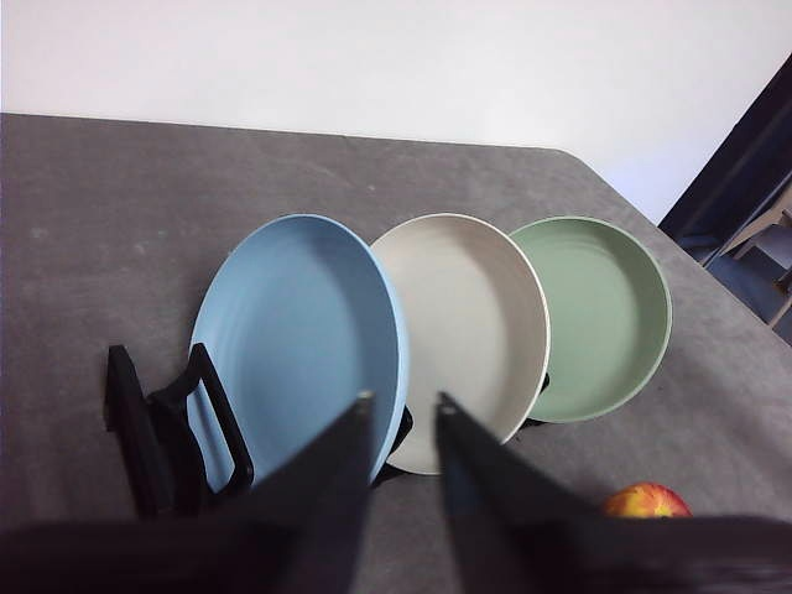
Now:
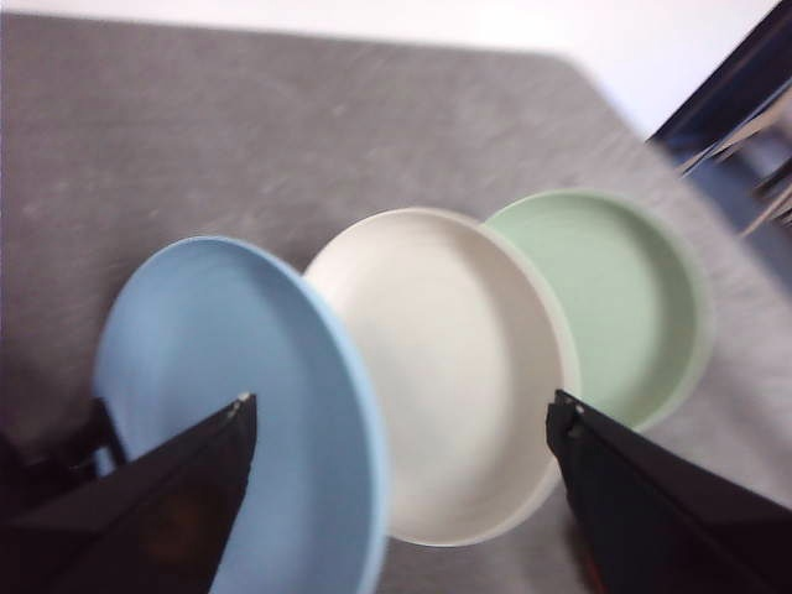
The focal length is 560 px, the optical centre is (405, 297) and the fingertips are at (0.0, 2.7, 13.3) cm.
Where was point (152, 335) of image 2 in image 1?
[239, 306]
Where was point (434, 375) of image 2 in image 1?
[448, 350]
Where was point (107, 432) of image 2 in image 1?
[204, 368]
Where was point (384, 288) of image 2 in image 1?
[411, 285]
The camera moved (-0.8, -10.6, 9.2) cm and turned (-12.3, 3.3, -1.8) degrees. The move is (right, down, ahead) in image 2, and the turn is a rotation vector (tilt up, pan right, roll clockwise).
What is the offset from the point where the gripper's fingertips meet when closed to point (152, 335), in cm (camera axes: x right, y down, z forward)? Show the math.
Same point in image 1: (239, 306)
Lens distortion: small
Without the rotation = (239, 306) rotated by (12.3, -3.3, 1.8) degrees = (201, 177)
Disparity in y = 177 - 335 = -158 px
Pixels from centre = 177 - 297 = -120 px
Depth = (focal length * move down - pixels from centre * move ahead) / disparity = (560 * (-10.6) - (-120) * 9.2) / (-158) = (-5936 - (-1104)) / (-158) = -4832 / (-158) = 30.6 cm
Right of the camera = (x - centre x) * depth / focal length = (152 - 405) * 30.6 / 560 = -13.8 cm
Down from the camera = (y - centre y) * depth / focal length = (335 - 297) * 30.6 / 560 = 2.1 cm
Offset = (right, down, depth) - fingertips = (-13.8, 2.1, 30.6) - (0.0, 2.7, 13.3) = (-13.8, -0.6, 17.3) cm
Would closing now pinch that exact spot? no
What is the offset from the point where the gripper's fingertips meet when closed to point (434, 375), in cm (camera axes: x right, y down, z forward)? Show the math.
Same point in image 1: (448, 350)
Lens distortion: small
Without the rotation = (448, 350) rotated by (12.3, -3.3, 1.8) degrees = (416, 230)
Disparity in y = 230 - 375 = -145 px
Pixels from centre = 230 - 297 = -67 px
Depth = (focal length * move down - pixels from centre * move ahead) / disparity = (560 * (-10.6) - (-67) * 9.2) / (-145) = (-5936 - (-616.4)) / (-145) = -5319.6 / (-145) = 36.7 cm
Right of the camera = (x - centre x) * depth / focal length = (434 - 405) * 36.7 / 560 = 1.9 cm
Down from the camera = (y - centre y) * depth / focal length = (375 - 297) * 36.7 / 560 = 5.1 cm
Offset = (right, down, depth) - fingertips = (1.9, 5.1, 36.7) - (0.0, 2.7, 13.3) = (1.9, 2.4, 23.4) cm
Would closing now pinch that exact spot? no
